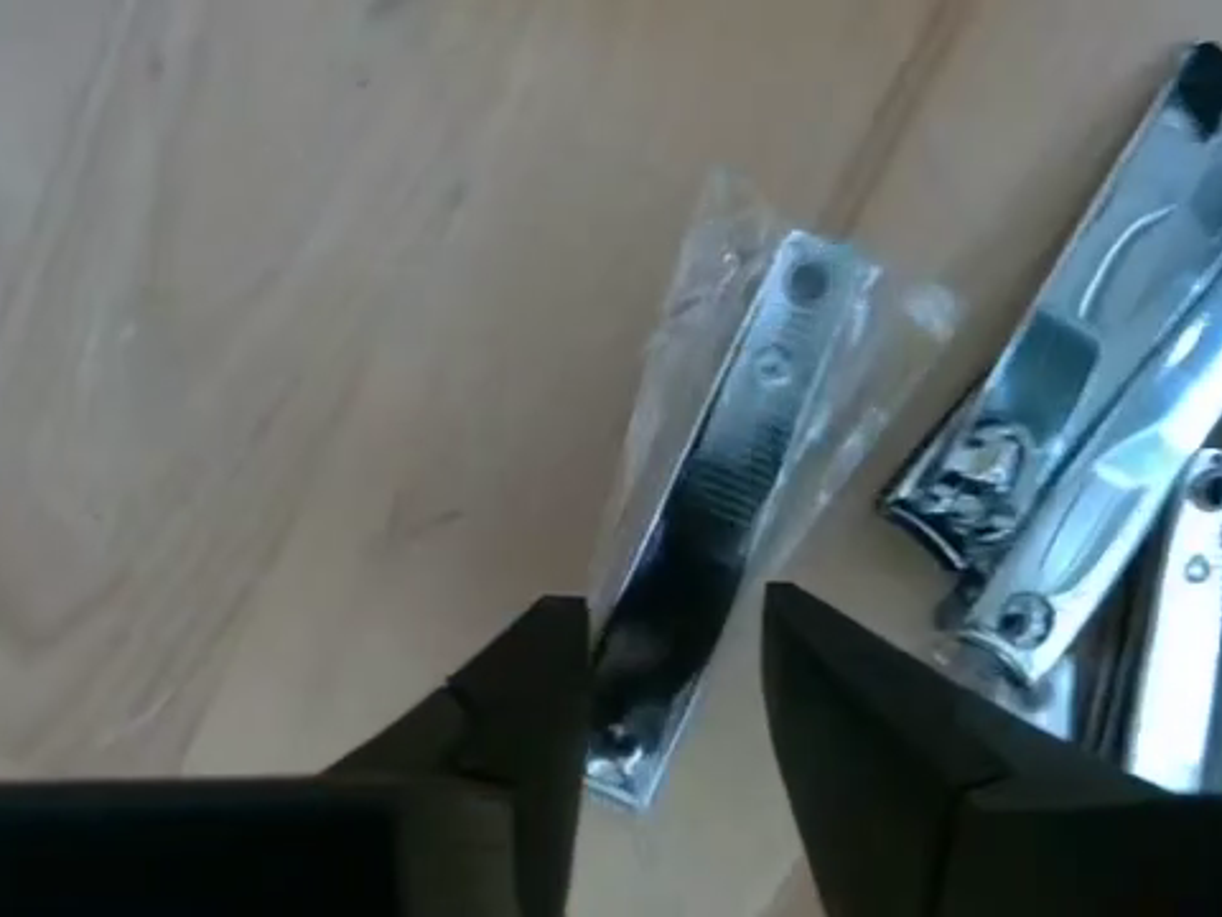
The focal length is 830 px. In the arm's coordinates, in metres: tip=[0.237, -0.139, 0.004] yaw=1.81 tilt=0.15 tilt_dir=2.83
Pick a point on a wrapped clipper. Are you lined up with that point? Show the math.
Wrapped clipper: at (716, 497)
Where the gripper would land: (666, 598)
Gap right in the image ≈ 0.006 m
Gap up in the image ≈ 0.014 m
Image right, in the arm's axes = (cos(yaw), sin(yaw)) = (cos(1.81), sin(1.81)) = (-0.237, 0.972)
Image up, in the arm's axes = (-sin(yaw), cos(yaw)) = (-0.972, -0.237)
Move = gap right * image right + gap up * image up = 0.006 * (-0.237, 0.972) + 0.014 * (-0.972, -0.237) = (-0.015, 0.003) m
New position = tip + move = (0.237, -0.139) + (-0.015, 0.003) = (0.222, -0.136) m
Distance to move = sqrt((-0.015)^2 + 0.003^2) = 0.015 m
Lined up (within 0.02 m)? 0.015 < 0.02, so yes
